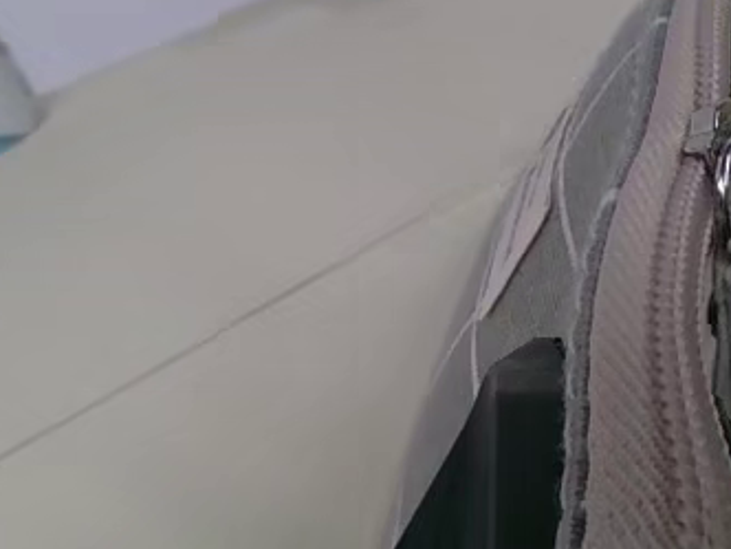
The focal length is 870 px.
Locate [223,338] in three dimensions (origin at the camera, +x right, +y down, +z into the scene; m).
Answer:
(-0.042, 0.019, 0.271)

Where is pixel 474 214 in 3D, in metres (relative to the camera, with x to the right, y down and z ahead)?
(0.036, -0.019, 0.284)

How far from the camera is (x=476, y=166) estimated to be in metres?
0.31

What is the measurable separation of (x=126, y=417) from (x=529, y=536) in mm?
207

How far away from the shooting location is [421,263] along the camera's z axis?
0.888 feet

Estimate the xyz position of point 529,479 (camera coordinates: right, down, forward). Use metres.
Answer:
(0.013, 0.016, 0.065)

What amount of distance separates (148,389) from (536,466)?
20.9 cm

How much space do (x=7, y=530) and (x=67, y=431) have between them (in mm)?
36

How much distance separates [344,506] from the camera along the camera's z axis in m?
0.19

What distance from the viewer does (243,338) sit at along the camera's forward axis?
0.27 metres

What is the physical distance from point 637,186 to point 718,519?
34 mm

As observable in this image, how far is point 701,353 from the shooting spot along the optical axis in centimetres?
6.3

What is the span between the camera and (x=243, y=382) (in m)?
0.25

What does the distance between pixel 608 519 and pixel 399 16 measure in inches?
18.37

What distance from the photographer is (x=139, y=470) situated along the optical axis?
9.05 inches

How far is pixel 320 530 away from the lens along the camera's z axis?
0.621 feet

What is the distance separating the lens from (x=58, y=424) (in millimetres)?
261

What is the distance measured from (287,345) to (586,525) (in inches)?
7.98
